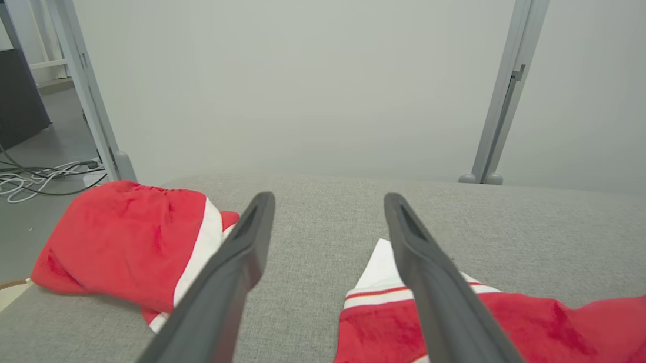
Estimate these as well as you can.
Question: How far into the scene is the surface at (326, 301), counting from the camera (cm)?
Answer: Around 23.6 cm.

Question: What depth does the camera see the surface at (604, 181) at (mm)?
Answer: That's 666 mm.

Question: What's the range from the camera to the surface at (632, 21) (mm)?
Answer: I'd say 507 mm.

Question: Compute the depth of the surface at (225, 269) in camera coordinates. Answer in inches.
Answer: About 2.9 in.

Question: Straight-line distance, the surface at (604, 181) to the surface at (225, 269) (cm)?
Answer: ~93.9 cm

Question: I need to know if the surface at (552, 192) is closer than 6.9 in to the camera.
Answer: No

